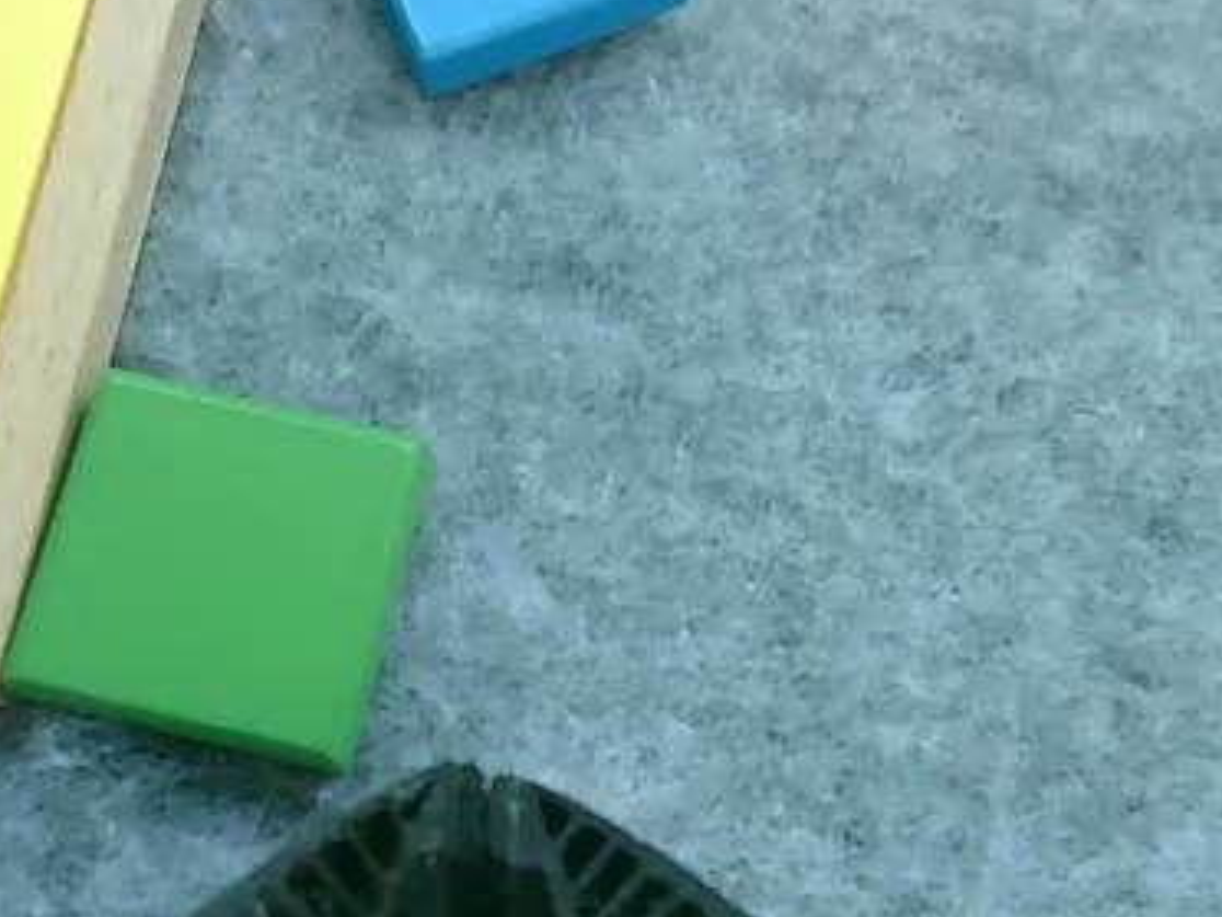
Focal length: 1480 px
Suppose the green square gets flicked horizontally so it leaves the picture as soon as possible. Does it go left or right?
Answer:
Left.
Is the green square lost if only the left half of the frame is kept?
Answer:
No.
